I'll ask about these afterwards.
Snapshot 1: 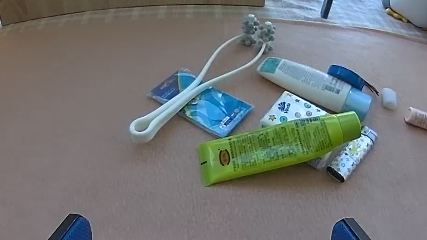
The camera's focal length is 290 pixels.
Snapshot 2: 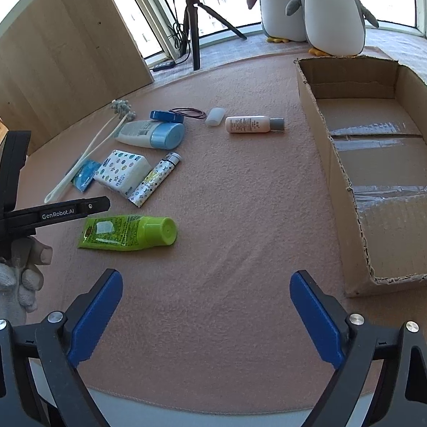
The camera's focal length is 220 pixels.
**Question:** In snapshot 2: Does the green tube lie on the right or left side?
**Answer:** Left.

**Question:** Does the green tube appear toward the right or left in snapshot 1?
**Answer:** Right.

